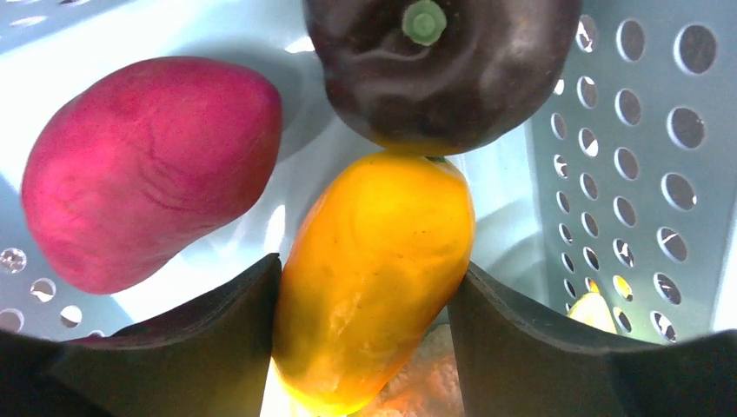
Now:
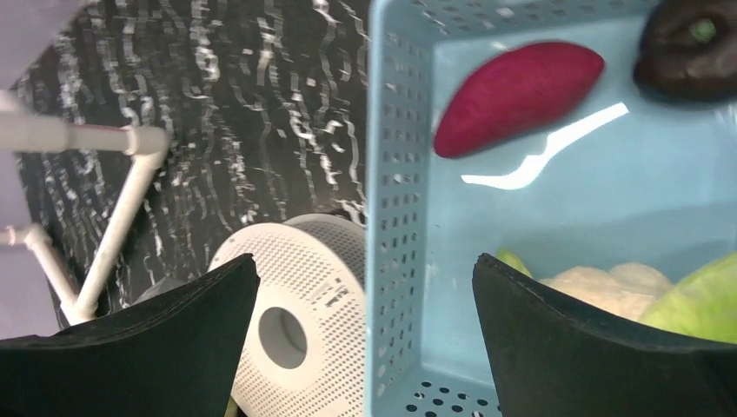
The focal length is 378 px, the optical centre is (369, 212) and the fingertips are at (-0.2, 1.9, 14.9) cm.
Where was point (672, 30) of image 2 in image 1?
[359, 26]
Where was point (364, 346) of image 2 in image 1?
out of view
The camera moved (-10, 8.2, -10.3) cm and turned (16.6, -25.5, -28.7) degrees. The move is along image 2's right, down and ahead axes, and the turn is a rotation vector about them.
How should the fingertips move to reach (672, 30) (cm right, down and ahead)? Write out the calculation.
Same point in image 1: (359, 26)
Lens distortion: small
With the camera's turn undone = (359, 26) rotated by (-16.6, 25.5, 28.7) degrees = (595, 191)
Disparity in y = 191 - 30 = 161 px
Pixels from centre = 191 - 212 = -21 px
Depth = (focal length * move down - pixels from centre * move ahead) / disparity = (378 * 8.2 - (-21) * (-10.3)) / 161 = (3099.6 - 216.3) / 161 = 2883.3 / 161 = 17.9 cm
Right of the camera ≈ 14.6 cm
Down from the camera ≈ -8.7 cm
From the fingertips = (right, down, depth) - fingertips = (14.6, -8.7, 17.9) - (-0.2, 1.9, 14.9) = (14.8, -10.6, 3.0) cm
Would closing now pinch that exact spot? no
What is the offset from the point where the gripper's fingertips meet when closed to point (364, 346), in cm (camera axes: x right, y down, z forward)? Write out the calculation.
Same point in image 1: out of view, so can't triangulate
Depth by eye ≈ 27.5 cm
Right of the camera = (x - centre x) * depth / focal length = (364 - 369) * 27.5 / 378 = -0.4 cm
Down from the camera = (y - centre y) * depth / focal length = (346 - 212) * 27.5 / 378 = 9.7 cm
From the fingertips = (right, down, depth) - fingertips = (-0.4, 9.7, 27.5) - (-0.2, 1.9, 14.9) = (-0.2, 7.8, 12.6) cm
Would closing now pinch that exact spot? no
